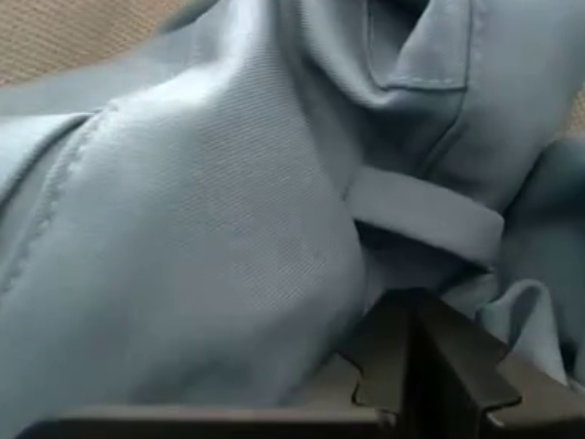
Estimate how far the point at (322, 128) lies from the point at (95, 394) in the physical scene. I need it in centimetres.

6.0

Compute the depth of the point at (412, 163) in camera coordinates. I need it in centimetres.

9.9

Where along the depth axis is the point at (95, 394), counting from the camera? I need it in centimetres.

8.3

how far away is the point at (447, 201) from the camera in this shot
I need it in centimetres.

9.8

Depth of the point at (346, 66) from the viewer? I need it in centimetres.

9.2

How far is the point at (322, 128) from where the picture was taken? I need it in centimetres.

9.6

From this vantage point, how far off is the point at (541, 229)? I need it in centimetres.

10.4

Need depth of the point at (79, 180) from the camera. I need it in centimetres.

8.4

